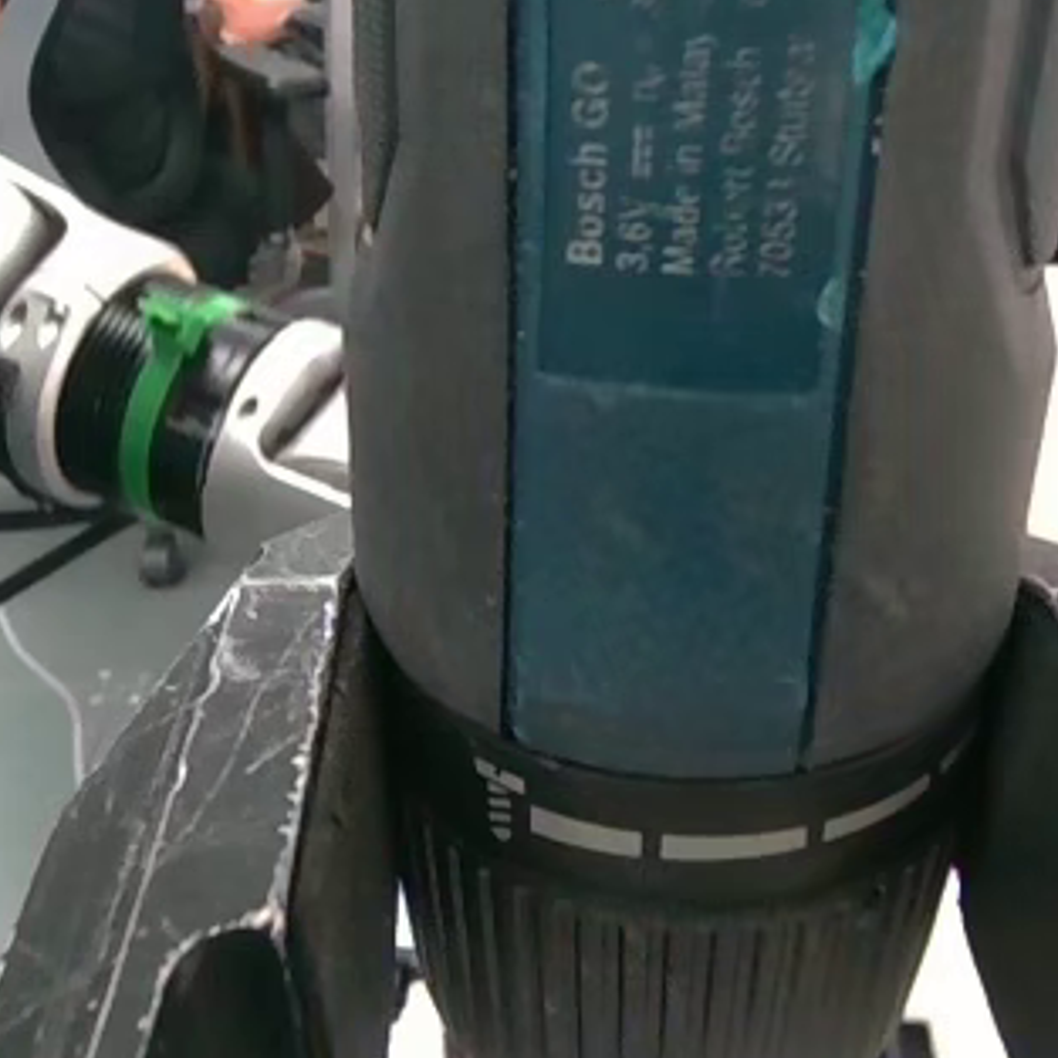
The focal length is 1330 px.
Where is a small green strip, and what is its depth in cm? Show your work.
Pixel: (177, 319)
Edges: (118, 473), (194, 296)
Apparent span = √((194 - 118)² + (473 - 296)²) = 193 px
Physical span ≈ 4.1 cm
Distance from the camera = focal length × physical span / apparent span = 1330 × 4.1 / 193 = 28.3 cm
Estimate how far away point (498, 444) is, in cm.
6.4
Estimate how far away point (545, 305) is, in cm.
6.1
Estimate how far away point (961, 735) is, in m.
0.08
